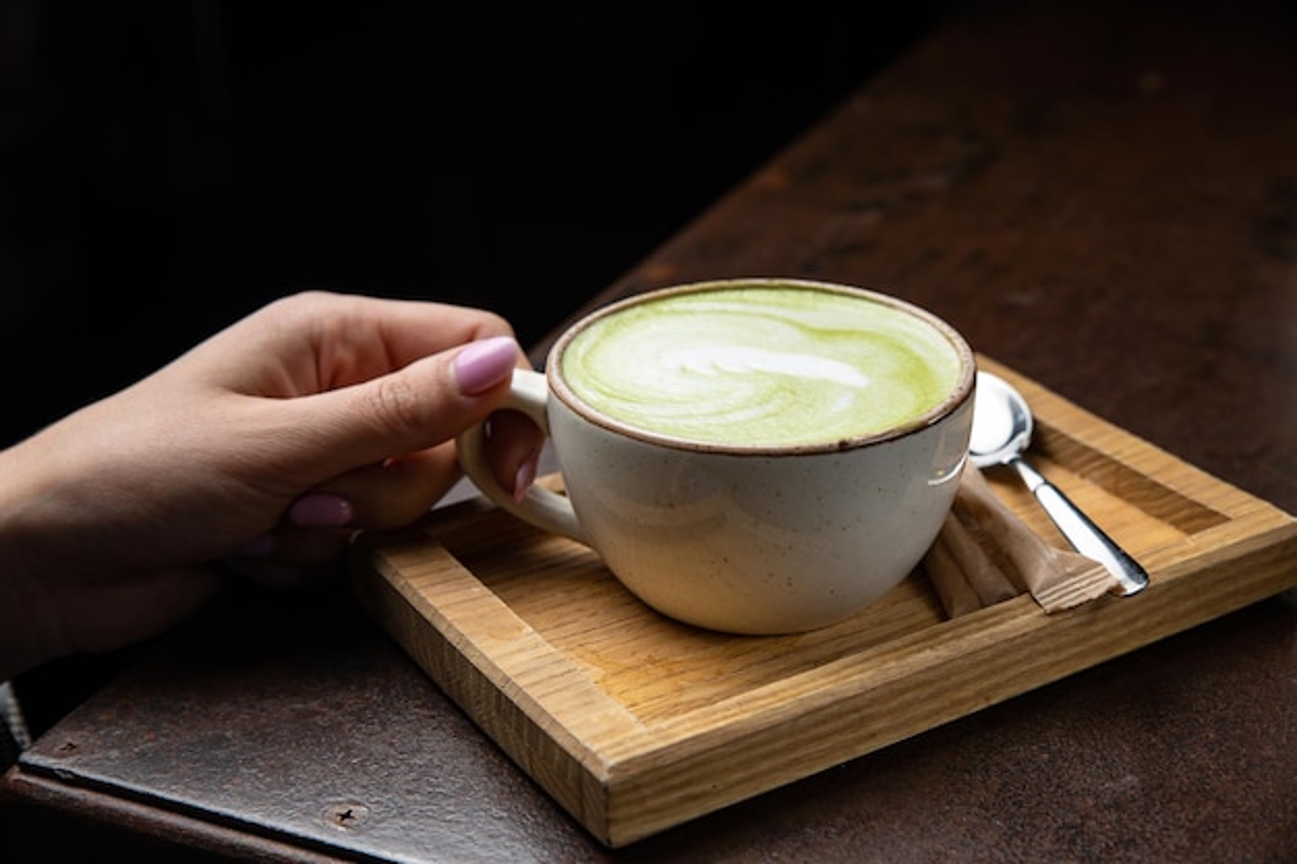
**Question:** Which would measure longer end to end, the cup rim or the white ceramic cup?
**Answer:** The white ceramic cup.

**Question:** I'd like to know the distance between the metal spoon seen at (1007,450) and the wooden tray seen at (802,690). (in cm)
**Answer:** 15.2 centimeters.

**Question:** Need to know how long the green matcha latte is before moving on. (in cm)
**Answer:** 10.4 centimeters.

**Question:** What's the camera's distance to the wooden tray, in cm?
**Answer:** 56.9 centimeters.

**Question:** How far back from the lens is the metal spoon, in cm?
**Answer:** 69.3 centimeters.

